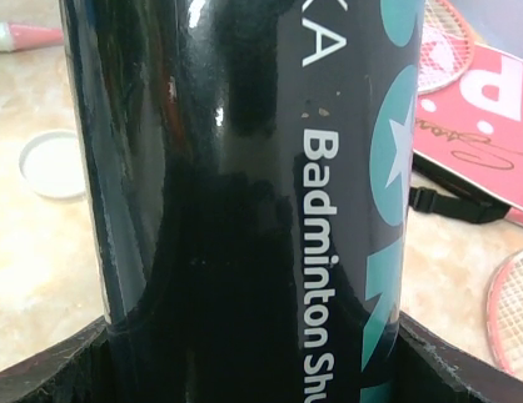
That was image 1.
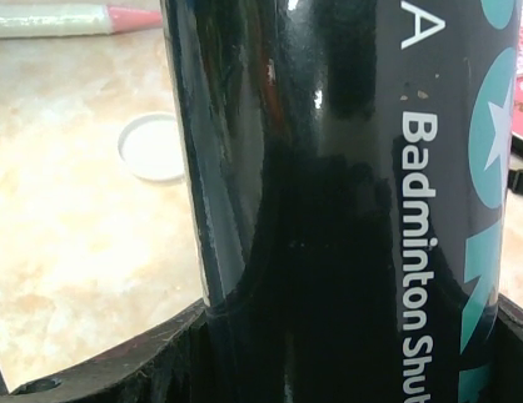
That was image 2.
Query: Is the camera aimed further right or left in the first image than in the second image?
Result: Right.
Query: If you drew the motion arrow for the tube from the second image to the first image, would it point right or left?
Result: Left.
